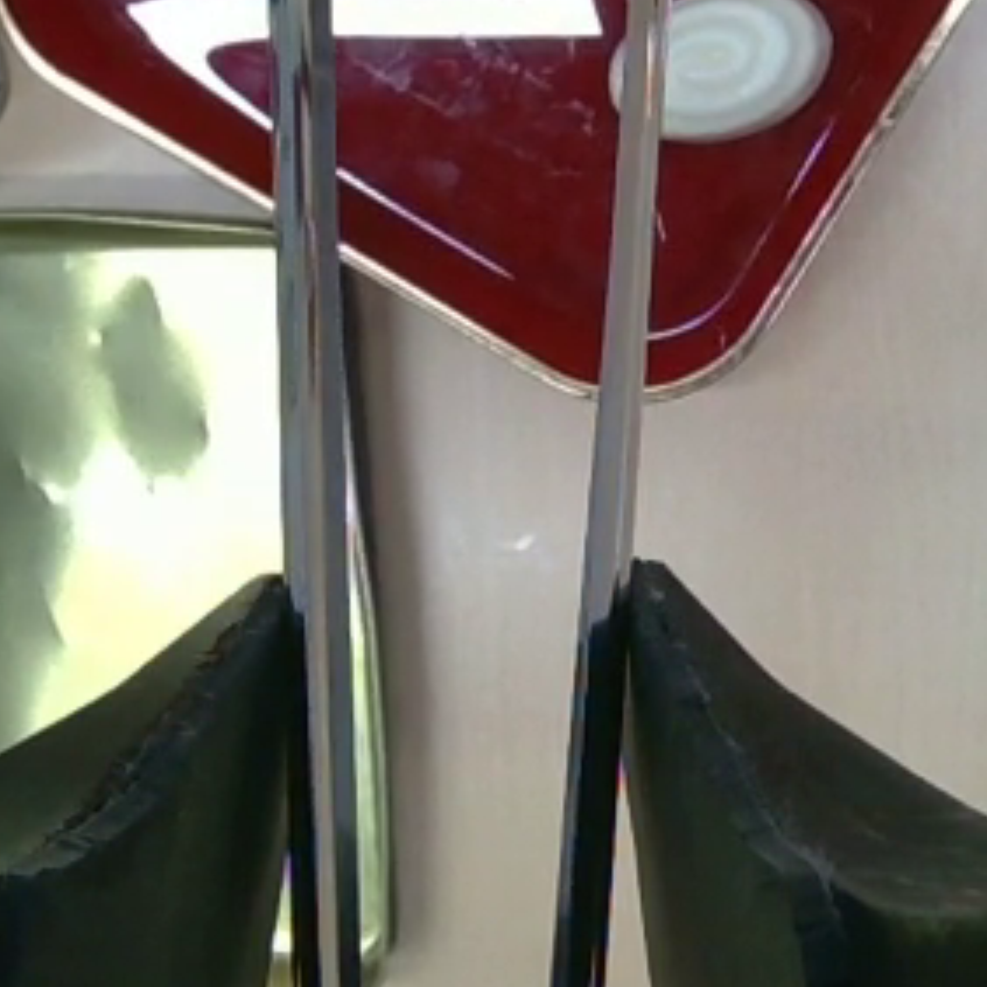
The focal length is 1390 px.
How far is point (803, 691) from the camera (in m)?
0.27
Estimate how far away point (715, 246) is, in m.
0.26
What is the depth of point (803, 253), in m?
0.23
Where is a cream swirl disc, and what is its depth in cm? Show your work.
Pixel: (722, 64)
Endpoints: (670, 63), (827, 63)
Apparent size = 827 - 670 = 157 px
Physical size ≈ 2.7 cm
Depth = focal length · physical size / apparent size = 1390 · 2.7 / 157 = 23.9 cm
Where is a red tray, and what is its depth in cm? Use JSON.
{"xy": [435, 99], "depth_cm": 26.2}
